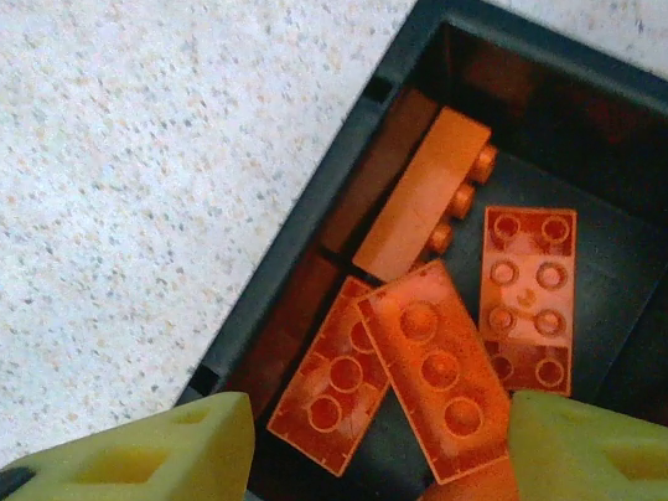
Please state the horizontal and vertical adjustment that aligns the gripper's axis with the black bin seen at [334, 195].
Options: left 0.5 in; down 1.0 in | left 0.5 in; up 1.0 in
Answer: left 0.5 in; up 1.0 in
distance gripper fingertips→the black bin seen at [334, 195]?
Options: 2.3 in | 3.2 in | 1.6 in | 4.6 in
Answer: 2.3 in
